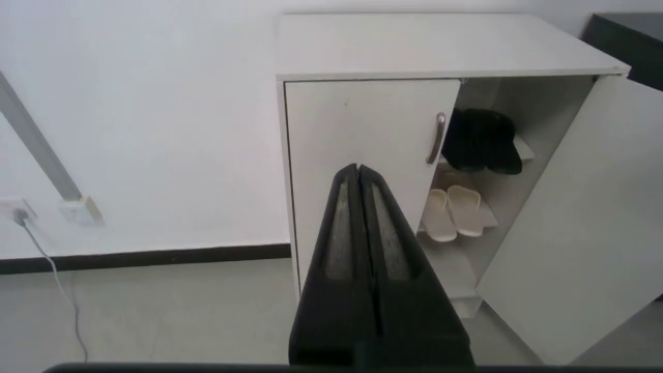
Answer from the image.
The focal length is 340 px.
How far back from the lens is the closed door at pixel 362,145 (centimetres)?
49.6 cm.
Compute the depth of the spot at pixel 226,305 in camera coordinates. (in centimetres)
97.3 cm.
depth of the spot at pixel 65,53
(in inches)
24.5 in.
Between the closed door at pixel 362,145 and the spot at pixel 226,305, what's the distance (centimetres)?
70.8 cm.
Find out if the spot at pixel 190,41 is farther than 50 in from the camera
No.
